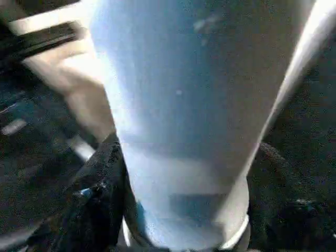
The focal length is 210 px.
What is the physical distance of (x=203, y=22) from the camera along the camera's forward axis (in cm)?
3.5

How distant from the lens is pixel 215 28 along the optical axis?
0.04 metres
